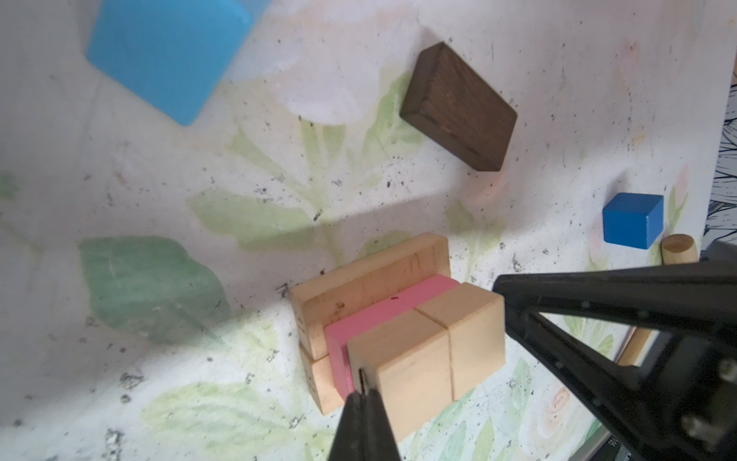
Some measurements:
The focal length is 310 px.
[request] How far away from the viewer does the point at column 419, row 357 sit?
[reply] 0.099 m
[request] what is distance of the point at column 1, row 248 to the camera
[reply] 0.080 m
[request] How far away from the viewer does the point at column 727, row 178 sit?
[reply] 0.470 m
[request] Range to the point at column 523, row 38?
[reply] 0.175 m
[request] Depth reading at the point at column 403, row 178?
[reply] 0.146 m
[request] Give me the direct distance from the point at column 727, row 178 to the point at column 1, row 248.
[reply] 0.749 m
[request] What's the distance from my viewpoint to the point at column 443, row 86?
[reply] 0.131 m
